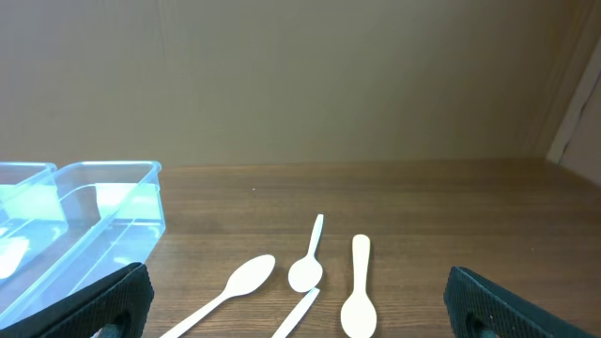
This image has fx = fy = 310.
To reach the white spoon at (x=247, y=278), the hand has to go left.
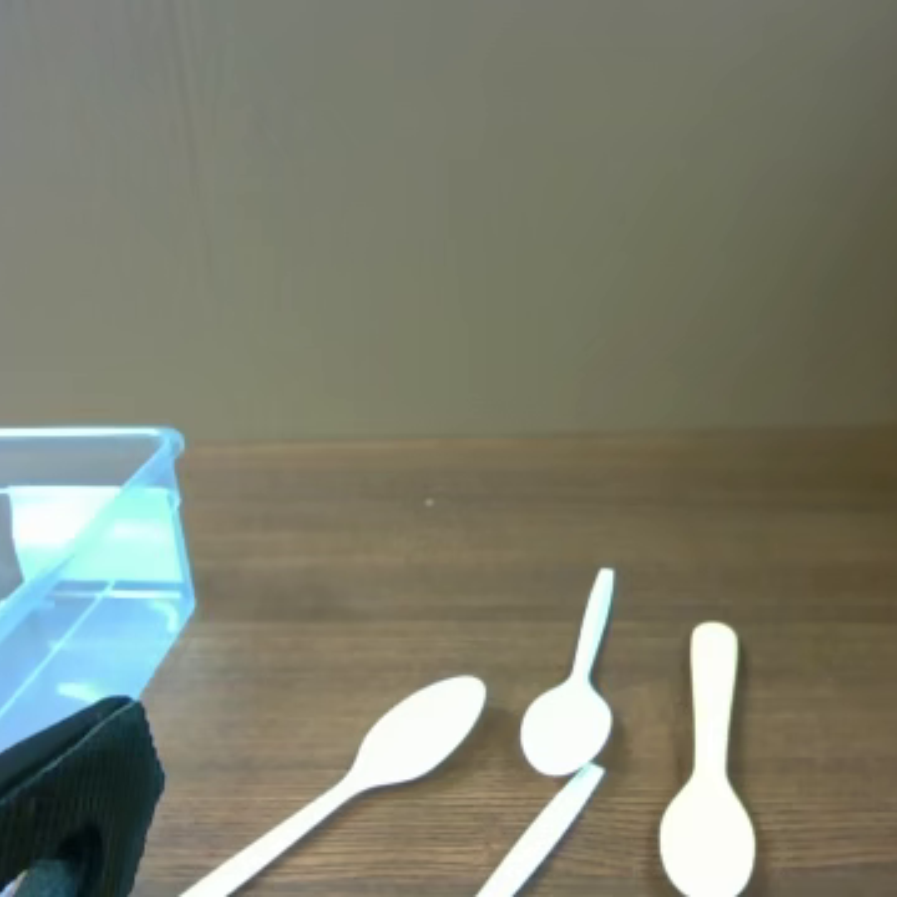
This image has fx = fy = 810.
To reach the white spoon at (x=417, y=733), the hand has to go left.
